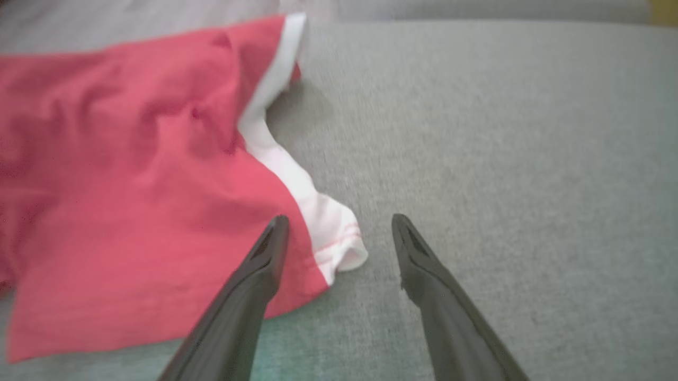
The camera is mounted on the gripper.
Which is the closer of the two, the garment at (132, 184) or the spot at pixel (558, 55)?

The garment at (132, 184) is nearer the lens.

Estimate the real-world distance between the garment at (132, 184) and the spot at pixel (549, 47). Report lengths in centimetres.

Around 32.7 centimeters.

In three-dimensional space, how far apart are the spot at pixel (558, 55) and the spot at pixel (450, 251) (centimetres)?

I'd say 21.9 centimeters.

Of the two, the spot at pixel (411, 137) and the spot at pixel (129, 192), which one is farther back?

It's the spot at pixel (411, 137).

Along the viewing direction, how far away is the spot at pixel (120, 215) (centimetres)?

I'd estimate 11.8 centimeters.

